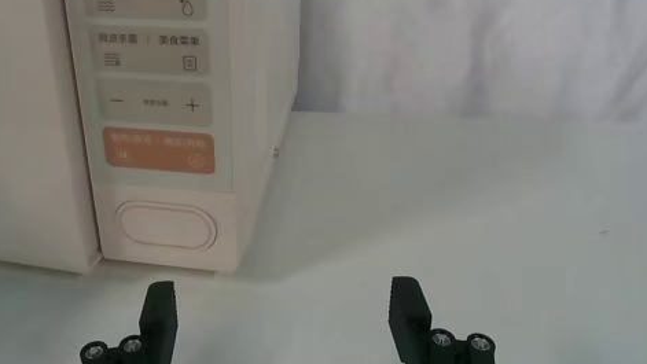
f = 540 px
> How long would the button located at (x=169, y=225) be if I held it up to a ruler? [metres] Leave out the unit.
0.056
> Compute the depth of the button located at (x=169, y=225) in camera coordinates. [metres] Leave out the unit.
0.297
